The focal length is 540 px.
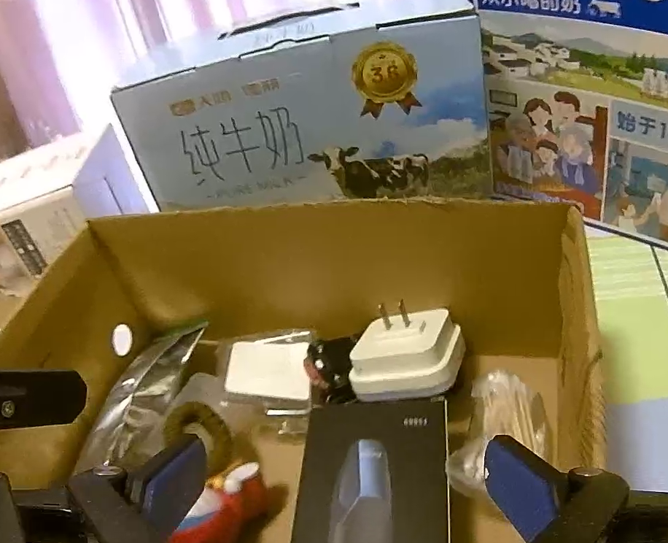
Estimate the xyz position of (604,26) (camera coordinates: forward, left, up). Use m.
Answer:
(0.324, -0.188, 0.177)

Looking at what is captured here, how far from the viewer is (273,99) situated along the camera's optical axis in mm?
373

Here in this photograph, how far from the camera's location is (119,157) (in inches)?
20.64

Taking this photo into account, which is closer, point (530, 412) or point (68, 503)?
point (68, 503)

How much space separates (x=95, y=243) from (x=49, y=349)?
0.283ft

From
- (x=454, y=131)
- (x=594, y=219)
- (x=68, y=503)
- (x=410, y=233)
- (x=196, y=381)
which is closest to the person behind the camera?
(x=68, y=503)

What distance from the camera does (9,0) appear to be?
1178 millimetres

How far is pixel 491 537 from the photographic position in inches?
10.24

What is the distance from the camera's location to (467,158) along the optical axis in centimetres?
40.6

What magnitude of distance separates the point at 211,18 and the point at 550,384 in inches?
47.87

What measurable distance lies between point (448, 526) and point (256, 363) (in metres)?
0.170

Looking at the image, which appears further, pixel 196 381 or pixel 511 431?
pixel 196 381

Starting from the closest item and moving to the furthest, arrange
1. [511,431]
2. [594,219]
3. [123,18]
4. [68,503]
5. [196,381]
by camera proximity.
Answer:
[68,503] → [511,431] → [196,381] → [594,219] → [123,18]

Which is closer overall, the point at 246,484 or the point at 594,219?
the point at 246,484

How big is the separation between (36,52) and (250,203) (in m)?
1.284

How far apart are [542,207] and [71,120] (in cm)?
150.2

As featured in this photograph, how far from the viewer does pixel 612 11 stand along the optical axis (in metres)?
0.312

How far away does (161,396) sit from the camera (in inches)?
13.59

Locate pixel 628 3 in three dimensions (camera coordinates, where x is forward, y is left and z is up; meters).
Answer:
(0.300, -0.198, 0.187)

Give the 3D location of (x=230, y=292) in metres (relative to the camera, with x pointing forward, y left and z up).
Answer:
(0.379, 0.073, -0.014)

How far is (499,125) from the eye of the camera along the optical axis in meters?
0.439

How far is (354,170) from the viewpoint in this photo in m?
0.412

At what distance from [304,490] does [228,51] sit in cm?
29.3
